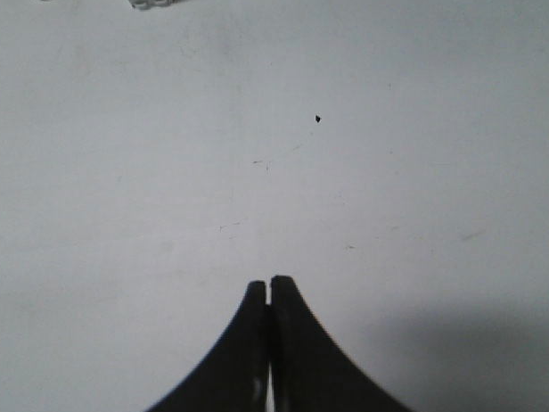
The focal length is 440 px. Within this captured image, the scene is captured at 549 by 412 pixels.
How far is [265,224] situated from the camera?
324 mm

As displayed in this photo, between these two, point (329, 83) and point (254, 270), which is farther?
point (329, 83)

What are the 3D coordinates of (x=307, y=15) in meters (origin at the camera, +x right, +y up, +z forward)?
(0.027, 0.157, 0.359)

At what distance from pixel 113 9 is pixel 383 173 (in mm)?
268

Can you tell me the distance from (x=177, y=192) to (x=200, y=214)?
0.026m

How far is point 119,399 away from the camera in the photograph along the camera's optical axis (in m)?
0.306

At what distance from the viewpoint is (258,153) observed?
13.27 inches

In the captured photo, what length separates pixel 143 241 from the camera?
1.082 ft

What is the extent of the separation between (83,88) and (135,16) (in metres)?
0.077

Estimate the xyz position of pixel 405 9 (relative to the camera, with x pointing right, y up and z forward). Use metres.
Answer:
(0.105, 0.158, 0.353)

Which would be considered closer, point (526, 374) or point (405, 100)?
point (526, 374)

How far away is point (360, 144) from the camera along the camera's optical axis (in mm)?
331

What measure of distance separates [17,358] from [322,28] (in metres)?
0.341

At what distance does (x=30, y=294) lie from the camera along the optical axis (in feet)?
1.077

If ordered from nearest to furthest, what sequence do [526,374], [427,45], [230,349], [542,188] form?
1. [230,349]
2. [526,374]
3. [542,188]
4. [427,45]

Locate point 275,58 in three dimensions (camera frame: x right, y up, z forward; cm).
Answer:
(0.1, 12.0, 35.4)

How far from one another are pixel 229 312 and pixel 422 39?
0.841 ft

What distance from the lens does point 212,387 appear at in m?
0.069

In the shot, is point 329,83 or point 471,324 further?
point 329,83

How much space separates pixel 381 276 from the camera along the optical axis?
12.14 inches

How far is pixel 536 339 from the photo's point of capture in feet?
0.955

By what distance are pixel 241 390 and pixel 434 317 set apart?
0.262 metres

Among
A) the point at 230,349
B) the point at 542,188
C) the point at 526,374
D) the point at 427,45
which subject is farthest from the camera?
the point at 427,45
